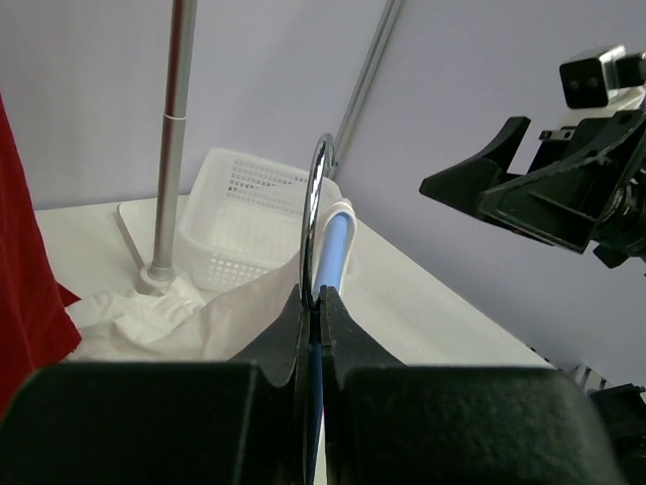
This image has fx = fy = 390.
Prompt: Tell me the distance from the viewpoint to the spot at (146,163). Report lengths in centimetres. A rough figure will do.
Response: 70 centimetres

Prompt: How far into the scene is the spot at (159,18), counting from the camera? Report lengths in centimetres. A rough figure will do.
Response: 57 centimetres

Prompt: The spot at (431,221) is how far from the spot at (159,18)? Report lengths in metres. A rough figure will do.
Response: 0.67 metres

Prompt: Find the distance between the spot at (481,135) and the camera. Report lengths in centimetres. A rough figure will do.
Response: 82 centimetres

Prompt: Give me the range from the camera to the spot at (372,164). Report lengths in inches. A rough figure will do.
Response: 40 inches

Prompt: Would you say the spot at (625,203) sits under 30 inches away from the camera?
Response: yes

